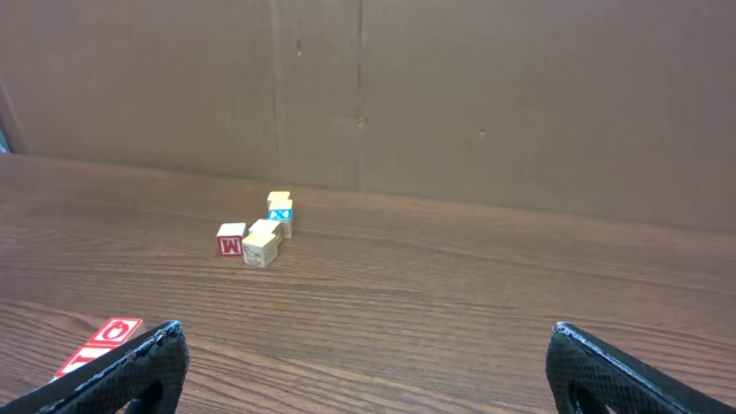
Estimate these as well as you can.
Operator: For my lab report, what is the width of the white block at <259, 243> (m)? Format: JSON
Robot: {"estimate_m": 0.037}
Operator: Tell me the distance between the red-bordered block at <119, 328> and the white block at <259, 243>. Report lengths in m. Format: JSON
Robot: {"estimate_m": 0.162}
Operator: I need to know which of the white block at <259, 243> and the red-bordered block at <119, 328> is farther from the camera. Format: JSON
Robot: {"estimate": "white block"}
